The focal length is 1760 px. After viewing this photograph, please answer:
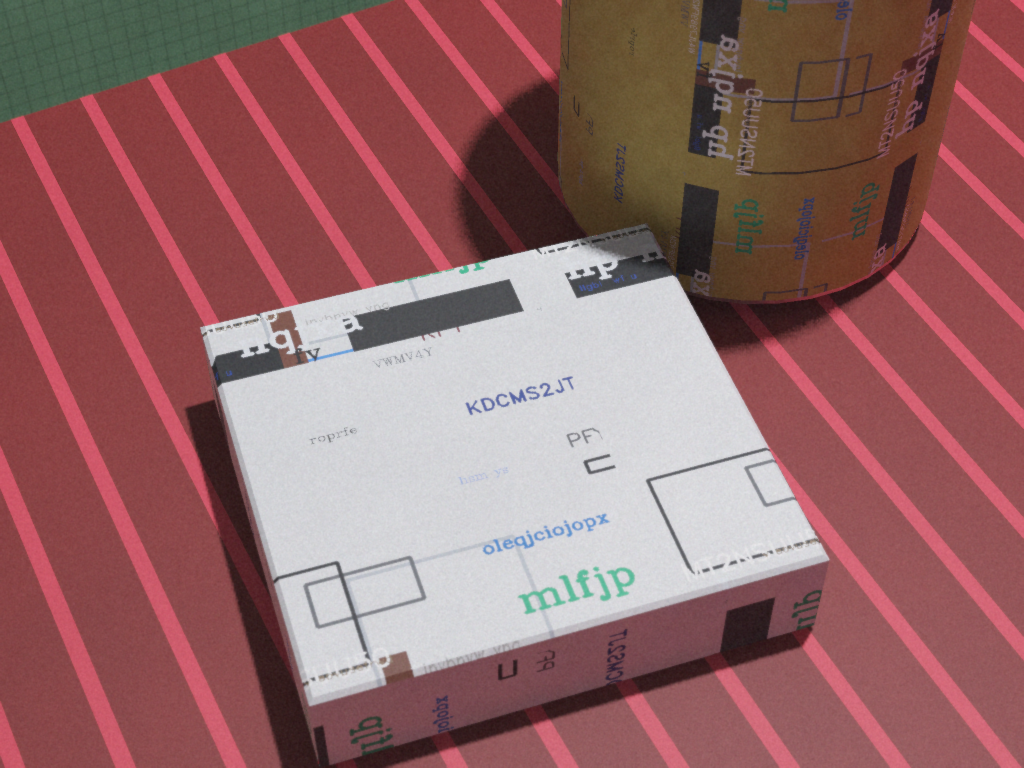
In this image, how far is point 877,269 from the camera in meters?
0.336

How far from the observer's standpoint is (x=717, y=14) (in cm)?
28.3

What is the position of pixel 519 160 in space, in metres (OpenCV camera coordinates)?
(0.002, -0.046, 0.363)

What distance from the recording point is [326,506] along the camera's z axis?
11.02 inches

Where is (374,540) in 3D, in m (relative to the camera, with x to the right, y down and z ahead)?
(-0.022, 0.024, 0.276)

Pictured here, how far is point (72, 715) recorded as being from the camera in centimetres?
27.8

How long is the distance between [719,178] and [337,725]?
0.116 metres

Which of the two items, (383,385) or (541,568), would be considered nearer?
(541,568)

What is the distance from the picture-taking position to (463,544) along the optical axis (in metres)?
0.275

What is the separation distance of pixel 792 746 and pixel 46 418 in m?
0.144

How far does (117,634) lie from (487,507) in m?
0.065

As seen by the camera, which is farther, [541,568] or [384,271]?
[384,271]

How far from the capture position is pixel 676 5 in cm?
28.6

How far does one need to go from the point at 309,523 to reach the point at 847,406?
0.103m

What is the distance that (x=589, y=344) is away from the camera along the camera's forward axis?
0.303 meters

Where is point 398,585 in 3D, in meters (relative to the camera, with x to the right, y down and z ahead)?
(-0.017, 0.031, 0.270)

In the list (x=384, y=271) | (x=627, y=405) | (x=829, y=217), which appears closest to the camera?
(x=627, y=405)

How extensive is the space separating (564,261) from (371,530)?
0.067m

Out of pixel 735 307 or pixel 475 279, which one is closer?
pixel 475 279

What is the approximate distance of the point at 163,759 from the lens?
10.75 inches

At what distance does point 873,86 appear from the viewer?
0.967 feet

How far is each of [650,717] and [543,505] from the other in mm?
37

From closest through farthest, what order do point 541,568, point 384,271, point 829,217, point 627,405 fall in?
point 541,568, point 627,405, point 829,217, point 384,271
